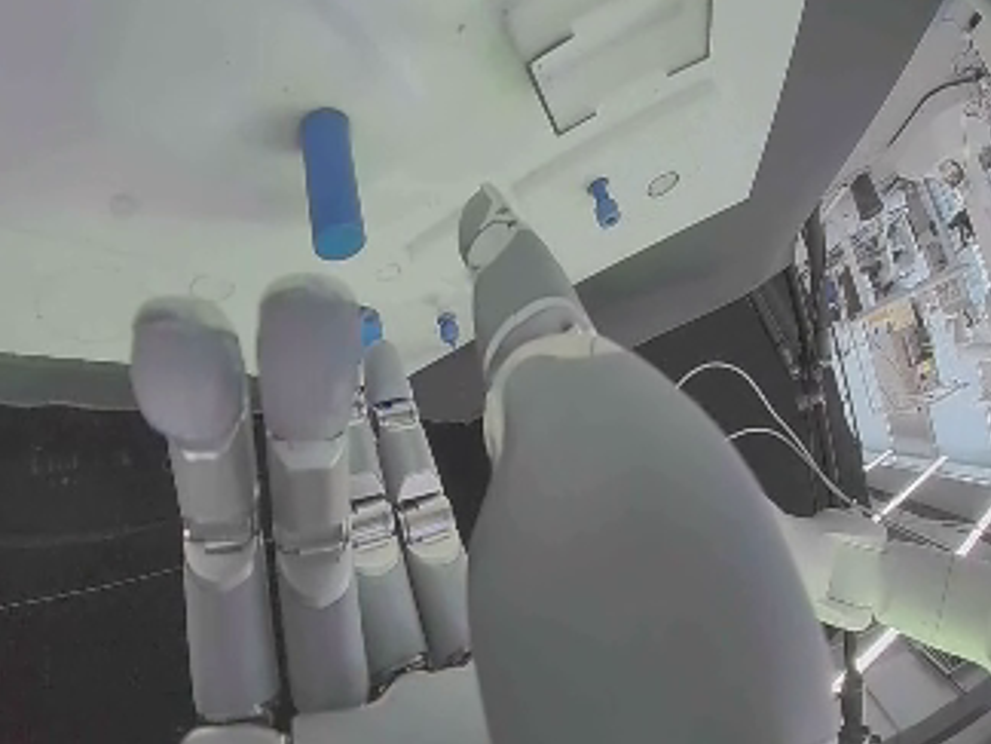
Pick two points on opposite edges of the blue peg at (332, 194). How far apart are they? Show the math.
True span ≈ 4.4 cm
Edges: (322, 108), (341, 260)
Span in the image = √((341 − 322)² + (260 − 108)²) = 153 px
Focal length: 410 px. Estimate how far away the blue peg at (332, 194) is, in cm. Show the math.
Depth = focal length × true span ÷ span in the image = 410 × 4.4 ÷ 153 = 11.8 cm
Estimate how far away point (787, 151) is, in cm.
24.1
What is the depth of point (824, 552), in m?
0.38
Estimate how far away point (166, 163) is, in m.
0.10
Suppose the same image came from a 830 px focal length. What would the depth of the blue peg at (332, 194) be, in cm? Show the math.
Depth = focal length × true span ÷ span in the image = 830 × 4.4 ÷ 153 = 23.9 cm
